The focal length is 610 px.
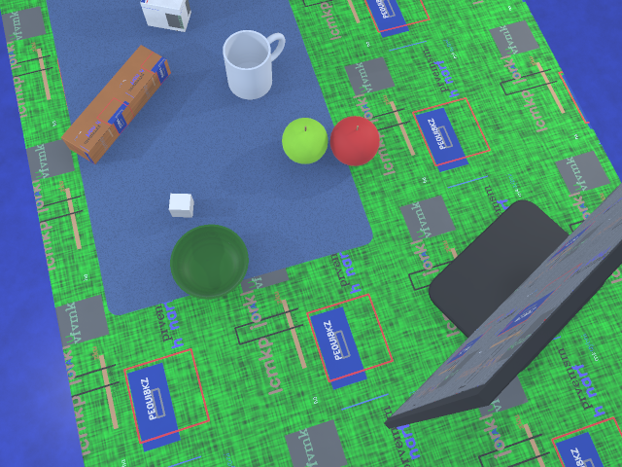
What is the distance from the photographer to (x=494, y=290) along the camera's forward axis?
0.854 meters

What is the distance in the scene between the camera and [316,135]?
2.861 ft

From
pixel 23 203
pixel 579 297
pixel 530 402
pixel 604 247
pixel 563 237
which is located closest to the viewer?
pixel 579 297

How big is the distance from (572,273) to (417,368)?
17.15 inches

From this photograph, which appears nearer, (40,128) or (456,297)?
(456,297)

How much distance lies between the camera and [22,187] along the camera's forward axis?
6.231 ft

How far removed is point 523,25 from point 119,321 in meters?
0.799

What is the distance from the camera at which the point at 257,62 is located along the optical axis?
976 millimetres

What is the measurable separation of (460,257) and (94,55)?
654 mm

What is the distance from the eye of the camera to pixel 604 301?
0.863 metres

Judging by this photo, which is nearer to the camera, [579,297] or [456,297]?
[579,297]

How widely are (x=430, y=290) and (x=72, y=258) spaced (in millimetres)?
507

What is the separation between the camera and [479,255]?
87.1cm

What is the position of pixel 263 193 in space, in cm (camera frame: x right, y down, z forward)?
(-7.0, -6.0, 90.4)

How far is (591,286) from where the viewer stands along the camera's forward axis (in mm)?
350

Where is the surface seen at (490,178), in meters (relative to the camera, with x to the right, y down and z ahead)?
(0.272, -0.083, 0.923)

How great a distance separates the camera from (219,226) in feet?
2.791
